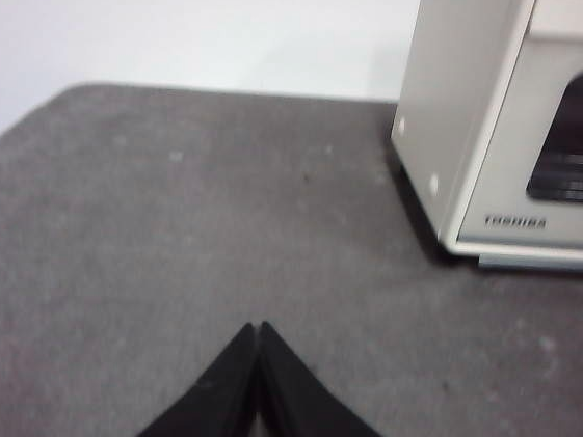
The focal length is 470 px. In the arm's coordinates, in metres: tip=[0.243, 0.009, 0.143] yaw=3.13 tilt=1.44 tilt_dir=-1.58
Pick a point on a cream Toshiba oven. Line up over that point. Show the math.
Cream Toshiba oven: at (486, 133)
Going straight down, the gripper lands: below the picture
Error right in the picture ≈ 0.139 m
Error up in the picture ≈ 0.189 m
Picture right, in the arm's axes = (cos(yaw), sin(yaw)) = (cos(3.13), sin(3.13)) = (-1.000, 0.012)
Picture up, in the arm's axes = (-sin(yaw), cos(yaw)) = (-0.012, -1.000)
Move = error right × picture right + error up × picture up = 0.139 × (-1.000, 0.012) + 0.189 × (-0.012, -1.000) = (-0.141, -0.187) m
New position = tip + move = (0.243, 0.009) + (-0.141, -0.187) = (0.102, -0.178) m
Distance to move = √((-0.141)² + (-0.187)²) = 0.234 m
Lined up before moving (within 0.02 m)? 0.234 ≥ 0.02, so no
